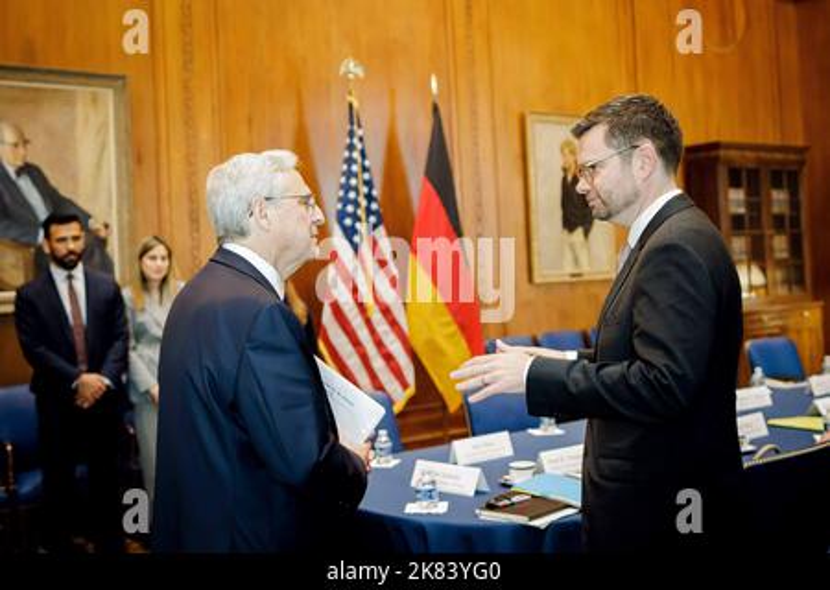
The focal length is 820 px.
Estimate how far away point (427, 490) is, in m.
2.568
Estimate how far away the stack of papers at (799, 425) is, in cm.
350.2
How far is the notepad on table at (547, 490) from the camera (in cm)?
259.4
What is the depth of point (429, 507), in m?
2.502
